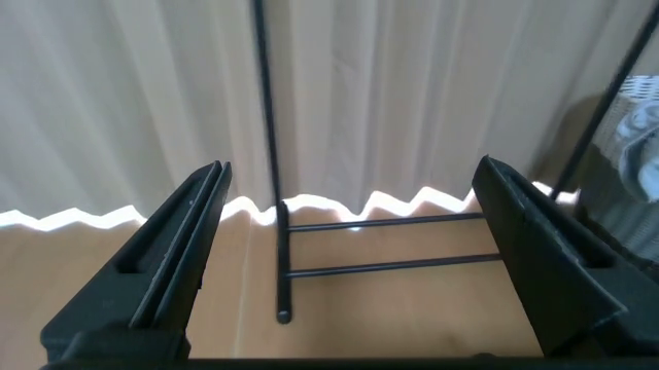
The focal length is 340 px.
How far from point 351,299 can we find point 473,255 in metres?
0.386

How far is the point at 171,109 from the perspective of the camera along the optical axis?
874 millimetres

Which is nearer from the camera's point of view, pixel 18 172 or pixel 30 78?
pixel 30 78

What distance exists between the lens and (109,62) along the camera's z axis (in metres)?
0.797

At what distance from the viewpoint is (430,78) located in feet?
2.823

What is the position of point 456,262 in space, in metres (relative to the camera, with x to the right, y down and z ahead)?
(0.373, 0.225, 0.968)

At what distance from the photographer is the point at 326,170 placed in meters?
1.061

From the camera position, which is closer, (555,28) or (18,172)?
(555,28)

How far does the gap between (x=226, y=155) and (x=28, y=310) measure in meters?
0.663

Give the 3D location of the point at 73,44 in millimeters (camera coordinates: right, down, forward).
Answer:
(-557, -308, 747)

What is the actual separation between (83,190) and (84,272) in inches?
9.81

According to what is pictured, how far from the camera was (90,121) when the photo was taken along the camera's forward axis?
866 mm

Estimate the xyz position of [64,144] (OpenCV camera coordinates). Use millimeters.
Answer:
(-716, -108, 925)

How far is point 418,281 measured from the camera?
0.933 meters

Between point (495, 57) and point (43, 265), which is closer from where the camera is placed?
point (495, 57)

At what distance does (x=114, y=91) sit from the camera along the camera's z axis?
2.750ft

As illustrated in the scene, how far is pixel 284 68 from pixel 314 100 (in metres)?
0.116

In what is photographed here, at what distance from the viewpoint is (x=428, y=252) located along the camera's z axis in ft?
3.309

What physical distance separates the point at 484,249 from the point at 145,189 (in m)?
1.038

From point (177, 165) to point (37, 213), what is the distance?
529mm

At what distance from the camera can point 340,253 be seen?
1012 millimetres
